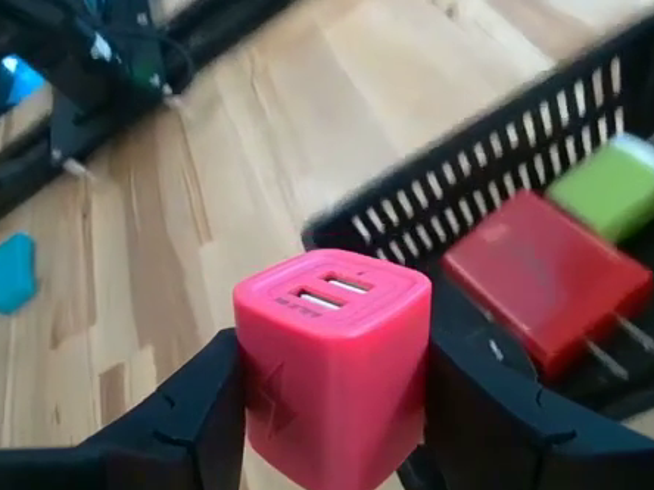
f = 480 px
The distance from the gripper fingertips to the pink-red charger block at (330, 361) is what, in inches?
1.1 in
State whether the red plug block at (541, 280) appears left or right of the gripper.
Right
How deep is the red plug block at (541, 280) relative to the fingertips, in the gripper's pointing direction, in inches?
2.4 in
